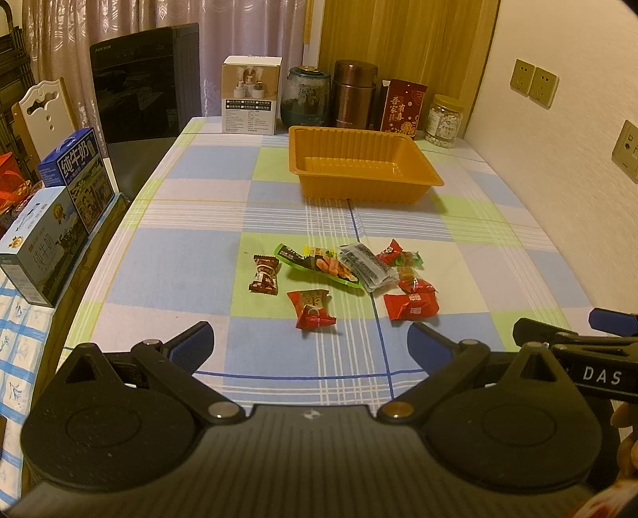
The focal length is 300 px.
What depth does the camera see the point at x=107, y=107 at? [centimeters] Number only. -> 73.3
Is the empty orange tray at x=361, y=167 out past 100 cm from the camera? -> no
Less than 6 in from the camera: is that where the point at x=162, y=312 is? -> no
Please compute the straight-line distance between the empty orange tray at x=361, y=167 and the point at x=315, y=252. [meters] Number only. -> 0.293
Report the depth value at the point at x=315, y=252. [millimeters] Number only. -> 404
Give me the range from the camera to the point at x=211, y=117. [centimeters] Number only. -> 74.5
